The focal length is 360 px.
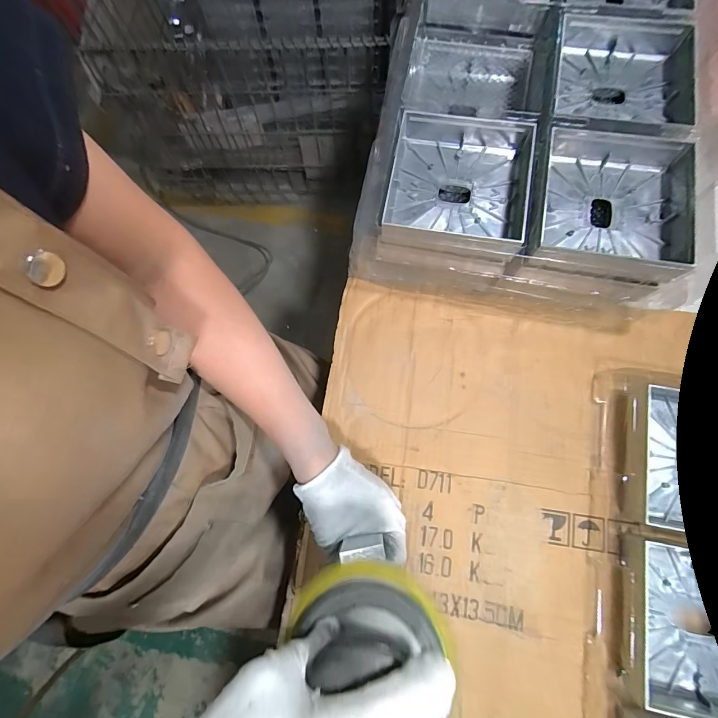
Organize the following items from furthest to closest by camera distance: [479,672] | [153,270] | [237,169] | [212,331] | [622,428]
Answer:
[237,169], [622,428], [479,672], [212,331], [153,270]

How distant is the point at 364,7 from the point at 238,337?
3.438ft

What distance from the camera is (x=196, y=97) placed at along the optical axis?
987 millimetres

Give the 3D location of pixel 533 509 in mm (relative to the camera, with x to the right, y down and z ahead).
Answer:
(185, 159, 387)

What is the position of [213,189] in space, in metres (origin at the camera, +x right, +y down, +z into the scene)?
(-0.502, -0.586, 1.263)

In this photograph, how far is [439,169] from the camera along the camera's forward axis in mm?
399

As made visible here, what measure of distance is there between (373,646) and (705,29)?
0.679m

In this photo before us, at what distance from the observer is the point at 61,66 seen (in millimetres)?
183

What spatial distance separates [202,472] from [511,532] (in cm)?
31.7

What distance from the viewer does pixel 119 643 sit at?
40.17 inches

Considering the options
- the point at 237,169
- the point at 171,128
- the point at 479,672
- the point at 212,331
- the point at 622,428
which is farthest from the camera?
the point at 237,169

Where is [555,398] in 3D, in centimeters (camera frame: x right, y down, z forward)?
(22.2, 4.5, 41.2)

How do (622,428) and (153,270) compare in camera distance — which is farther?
(622,428)

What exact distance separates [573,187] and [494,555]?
39.6 centimetres

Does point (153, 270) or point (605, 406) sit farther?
point (605, 406)

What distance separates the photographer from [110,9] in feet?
3.279

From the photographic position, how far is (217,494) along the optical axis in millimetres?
338

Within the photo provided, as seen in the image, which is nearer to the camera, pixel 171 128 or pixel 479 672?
pixel 479 672

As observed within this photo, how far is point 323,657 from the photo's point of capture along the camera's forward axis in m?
0.185

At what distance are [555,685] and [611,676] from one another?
0.188 ft

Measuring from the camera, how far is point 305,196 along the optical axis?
127.8cm

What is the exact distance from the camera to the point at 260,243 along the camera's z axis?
4.184 feet

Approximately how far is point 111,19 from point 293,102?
579 mm
